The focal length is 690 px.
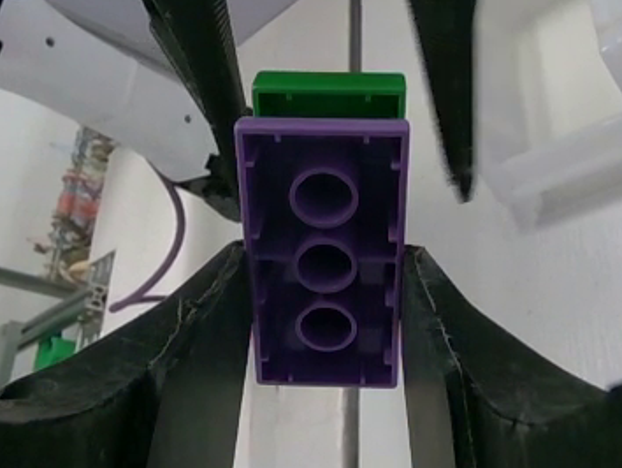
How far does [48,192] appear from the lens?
2.418 metres

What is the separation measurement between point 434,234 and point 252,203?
430mm

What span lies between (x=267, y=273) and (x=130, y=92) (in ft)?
1.317

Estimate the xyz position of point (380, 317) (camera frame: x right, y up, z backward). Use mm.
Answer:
(15, -17, -147)

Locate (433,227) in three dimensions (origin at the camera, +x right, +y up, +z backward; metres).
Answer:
(0.098, 0.006, -0.553)

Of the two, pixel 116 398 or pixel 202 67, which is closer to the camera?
pixel 116 398

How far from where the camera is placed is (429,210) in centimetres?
56.2

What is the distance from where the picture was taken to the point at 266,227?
0.139 meters

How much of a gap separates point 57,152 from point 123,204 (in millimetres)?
1554

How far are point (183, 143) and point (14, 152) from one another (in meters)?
2.083

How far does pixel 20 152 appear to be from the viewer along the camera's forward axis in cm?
241.3

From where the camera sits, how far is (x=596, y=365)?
412 millimetres

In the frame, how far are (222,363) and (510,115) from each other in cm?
42.7

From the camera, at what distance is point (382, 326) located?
148 mm

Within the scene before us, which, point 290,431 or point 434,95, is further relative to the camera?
point 290,431

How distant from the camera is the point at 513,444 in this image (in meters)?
0.047

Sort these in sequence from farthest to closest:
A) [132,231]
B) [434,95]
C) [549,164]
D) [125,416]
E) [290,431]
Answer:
1. [132,231]
2. [290,431]
3. [549,164]
4. [434,95]
5. [125,416]

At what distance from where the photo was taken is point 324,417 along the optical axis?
0.579 metres

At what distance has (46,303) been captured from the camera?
87.71 inches

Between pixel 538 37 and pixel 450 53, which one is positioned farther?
pixel 538 37

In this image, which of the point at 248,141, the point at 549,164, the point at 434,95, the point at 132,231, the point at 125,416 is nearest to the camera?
the point at 125,416

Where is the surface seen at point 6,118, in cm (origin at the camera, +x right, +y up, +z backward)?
(-106.0, 40.4, -242.9)

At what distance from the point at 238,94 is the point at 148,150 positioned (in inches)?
16.24
